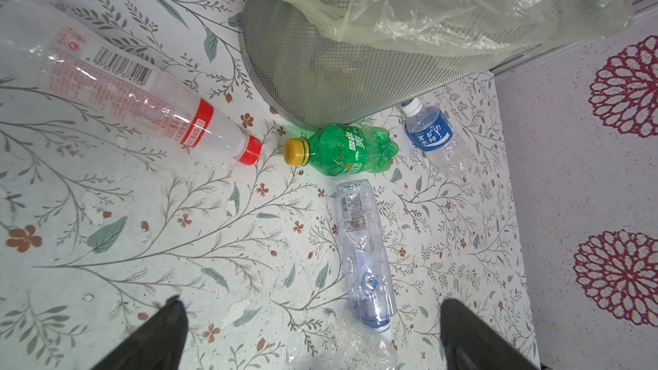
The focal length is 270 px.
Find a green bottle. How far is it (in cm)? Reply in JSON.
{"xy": [343, 149], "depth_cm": 32.1}
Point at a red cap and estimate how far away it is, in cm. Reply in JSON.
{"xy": [253, 149], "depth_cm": 28.6}
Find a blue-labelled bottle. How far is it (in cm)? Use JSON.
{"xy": [429, 129], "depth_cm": 44.4}
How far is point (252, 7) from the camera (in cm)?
28.8
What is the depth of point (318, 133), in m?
0.338
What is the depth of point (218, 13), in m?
0.323
